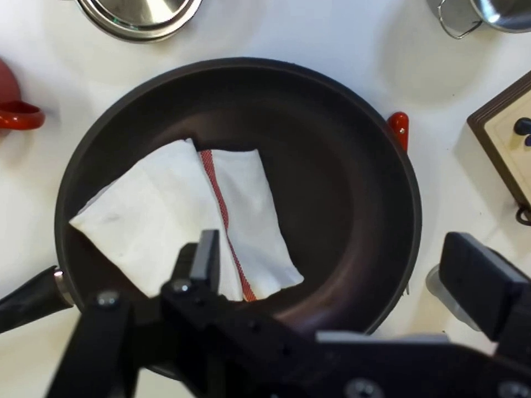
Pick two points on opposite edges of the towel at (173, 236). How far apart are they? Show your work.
True span ≈ 15.9 cm
Edge pixels: (110, 259), (273, 200)
Span in pixels = sqrt((273 - 110)^2 + (259 - 200)^2) = 173 px
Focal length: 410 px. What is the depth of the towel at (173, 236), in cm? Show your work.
Distance = focal length * true span / span in pixels = 410 * 15.9 / 173 = 37.7 cm
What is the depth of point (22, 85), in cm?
34.4
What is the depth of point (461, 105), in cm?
36.8
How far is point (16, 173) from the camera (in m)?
0.37
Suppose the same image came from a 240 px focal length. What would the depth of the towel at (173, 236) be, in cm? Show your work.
Distance = focal length * true span / span in pixels = 240 * 15.9 / 173 = 22.1 cm
